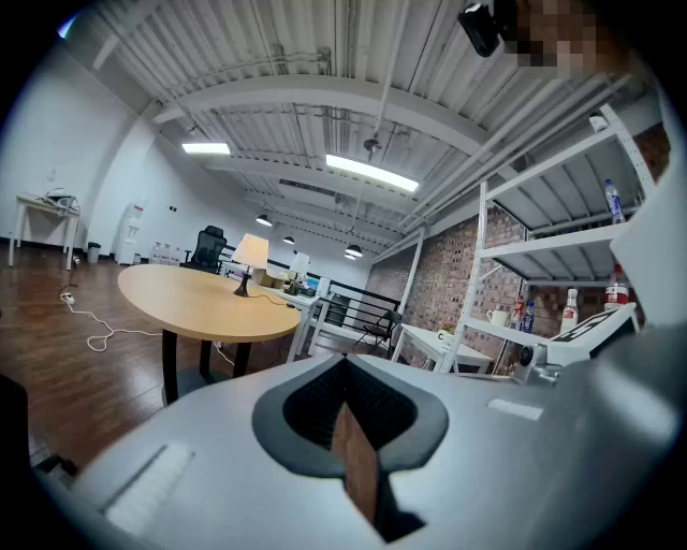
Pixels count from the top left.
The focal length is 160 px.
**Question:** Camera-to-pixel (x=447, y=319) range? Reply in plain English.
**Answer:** Estimated at 1.80 m.

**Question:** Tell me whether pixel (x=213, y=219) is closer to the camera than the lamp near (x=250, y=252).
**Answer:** No.

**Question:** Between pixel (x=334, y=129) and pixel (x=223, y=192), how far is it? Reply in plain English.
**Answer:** Close to 4.05 m.

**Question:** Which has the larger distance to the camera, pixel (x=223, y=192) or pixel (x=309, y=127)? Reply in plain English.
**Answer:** I think pixel (x=223, y=192).

